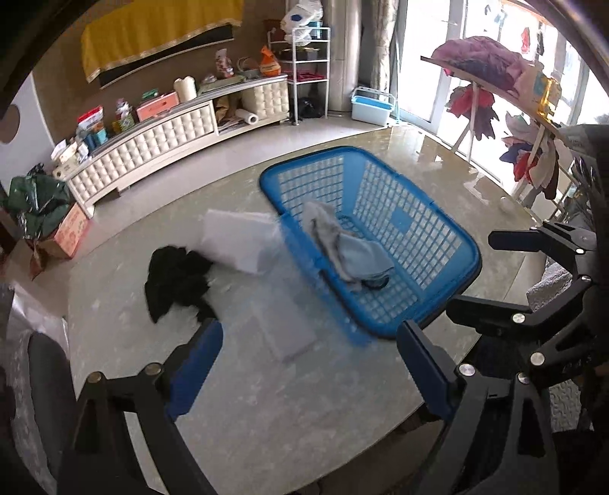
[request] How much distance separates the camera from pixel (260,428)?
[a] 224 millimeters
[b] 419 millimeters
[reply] a
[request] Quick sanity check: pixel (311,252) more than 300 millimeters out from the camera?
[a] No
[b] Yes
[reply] a
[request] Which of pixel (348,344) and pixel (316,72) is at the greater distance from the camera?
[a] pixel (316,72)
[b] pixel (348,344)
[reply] a
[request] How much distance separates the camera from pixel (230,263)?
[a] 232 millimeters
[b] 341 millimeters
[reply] b
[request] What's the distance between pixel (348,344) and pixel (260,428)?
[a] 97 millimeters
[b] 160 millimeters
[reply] b
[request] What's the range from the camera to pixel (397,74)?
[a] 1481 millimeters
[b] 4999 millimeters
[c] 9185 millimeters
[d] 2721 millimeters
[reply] a
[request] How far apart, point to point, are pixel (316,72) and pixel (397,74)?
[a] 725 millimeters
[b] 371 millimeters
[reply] a
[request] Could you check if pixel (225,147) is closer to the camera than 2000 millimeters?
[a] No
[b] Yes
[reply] b
